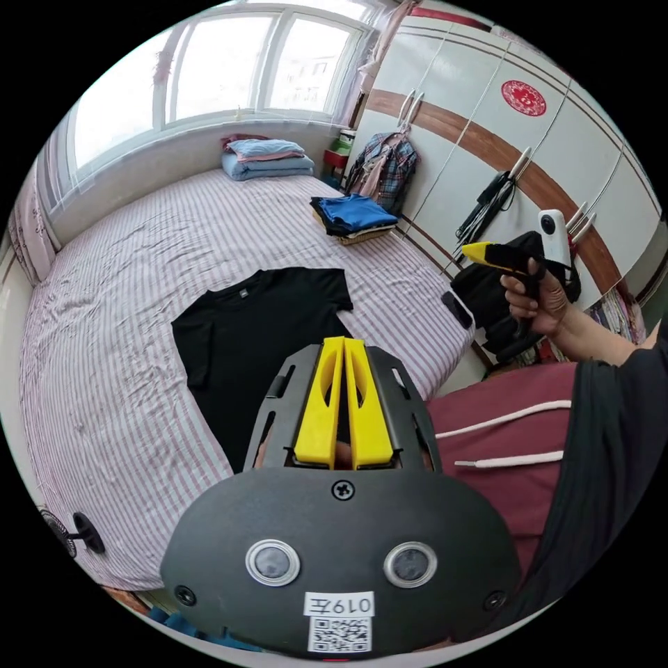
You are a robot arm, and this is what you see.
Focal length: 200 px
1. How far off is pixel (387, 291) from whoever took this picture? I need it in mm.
769 mm
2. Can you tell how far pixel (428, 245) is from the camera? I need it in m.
1.480 m
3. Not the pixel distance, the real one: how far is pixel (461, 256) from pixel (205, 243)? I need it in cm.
166.9 cm
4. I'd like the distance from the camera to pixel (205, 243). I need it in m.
0.672 m
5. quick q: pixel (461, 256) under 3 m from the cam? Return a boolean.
True
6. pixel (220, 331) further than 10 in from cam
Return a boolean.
True
